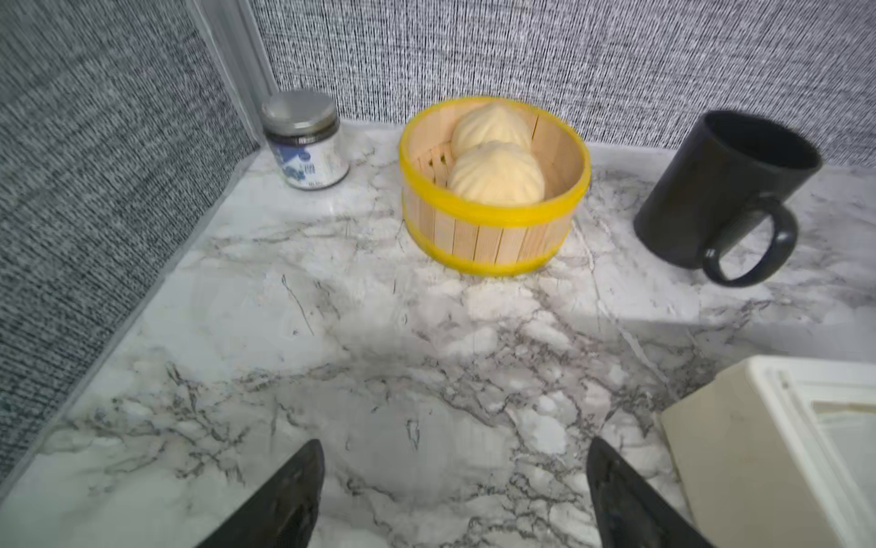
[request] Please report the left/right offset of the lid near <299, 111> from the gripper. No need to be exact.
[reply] Left: 13 cm
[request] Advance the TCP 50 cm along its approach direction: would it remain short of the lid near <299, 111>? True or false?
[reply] False
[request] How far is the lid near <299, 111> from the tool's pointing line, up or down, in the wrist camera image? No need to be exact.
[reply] Up: 9 cm
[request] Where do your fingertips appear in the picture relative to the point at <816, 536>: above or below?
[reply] Above
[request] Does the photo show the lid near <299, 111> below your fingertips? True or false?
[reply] False
